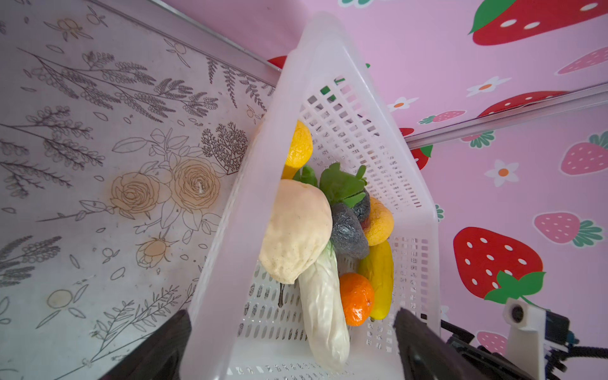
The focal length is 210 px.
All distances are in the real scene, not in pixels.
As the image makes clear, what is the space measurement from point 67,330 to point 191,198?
0.097 metres

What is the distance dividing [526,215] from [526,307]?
1.229ft

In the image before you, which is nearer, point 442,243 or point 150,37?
point 150,37

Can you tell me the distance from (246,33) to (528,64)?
0.439 m

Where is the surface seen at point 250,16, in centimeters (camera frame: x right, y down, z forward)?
(-4.4, -16.7, 20.8)

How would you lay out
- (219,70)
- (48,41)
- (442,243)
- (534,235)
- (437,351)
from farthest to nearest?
(442,243) > (534,235) > (219,70) > (48,41) > (437,351)

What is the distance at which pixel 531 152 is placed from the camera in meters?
0.503

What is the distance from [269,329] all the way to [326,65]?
209 millimetres

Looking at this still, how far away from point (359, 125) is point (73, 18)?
0.212 m

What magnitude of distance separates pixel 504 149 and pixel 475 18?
0.443 metres

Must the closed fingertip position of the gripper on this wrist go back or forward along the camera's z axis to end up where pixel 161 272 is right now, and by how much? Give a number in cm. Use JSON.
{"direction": "forward", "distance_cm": 5.8}

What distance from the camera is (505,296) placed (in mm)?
542

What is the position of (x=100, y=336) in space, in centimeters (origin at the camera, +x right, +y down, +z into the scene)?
(-11.6, 7.6, 12.7)

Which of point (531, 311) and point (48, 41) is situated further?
point (531, 311)

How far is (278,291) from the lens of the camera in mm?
208

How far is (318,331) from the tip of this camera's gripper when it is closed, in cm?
12.6

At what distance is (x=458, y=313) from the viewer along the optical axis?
2.006ft

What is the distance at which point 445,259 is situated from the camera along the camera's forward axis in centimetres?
62.9

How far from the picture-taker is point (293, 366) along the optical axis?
19.4 centimetres

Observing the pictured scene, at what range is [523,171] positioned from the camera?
20.23 inches

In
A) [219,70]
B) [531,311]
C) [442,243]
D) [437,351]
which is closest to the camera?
[437,351]

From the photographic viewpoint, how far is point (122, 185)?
14.0 cm

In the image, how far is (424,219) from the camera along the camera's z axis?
0.338 metres

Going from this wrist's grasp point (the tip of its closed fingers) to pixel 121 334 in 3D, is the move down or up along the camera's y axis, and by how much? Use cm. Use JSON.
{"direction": "down", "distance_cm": 2.8}

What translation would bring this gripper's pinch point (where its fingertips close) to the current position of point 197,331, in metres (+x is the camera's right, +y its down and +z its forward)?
(-0.030, -0.012, -0.027)

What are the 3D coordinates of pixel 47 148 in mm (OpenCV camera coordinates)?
(-136, -26, 117)

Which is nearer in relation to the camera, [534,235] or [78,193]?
[78,193]
